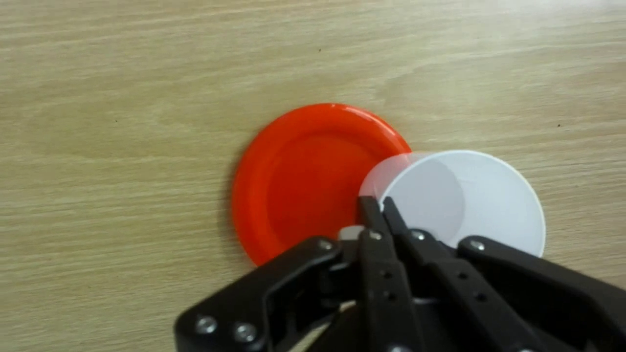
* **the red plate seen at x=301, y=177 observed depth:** 255 millimeters
